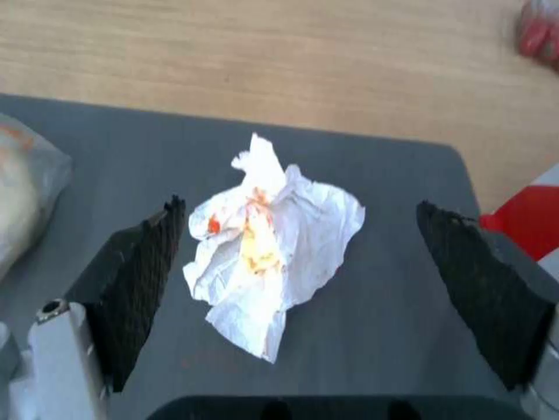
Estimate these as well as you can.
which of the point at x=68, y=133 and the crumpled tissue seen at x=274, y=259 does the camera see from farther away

The point at x=68, y=133

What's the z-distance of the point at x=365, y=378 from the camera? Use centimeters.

About 16.9 cm

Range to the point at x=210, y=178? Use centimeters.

About 20.4 cm

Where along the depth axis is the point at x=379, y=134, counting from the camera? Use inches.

About 9.9 in

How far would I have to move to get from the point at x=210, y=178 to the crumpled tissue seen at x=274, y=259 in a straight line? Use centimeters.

About 7.0 cm

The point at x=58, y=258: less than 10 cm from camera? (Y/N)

N

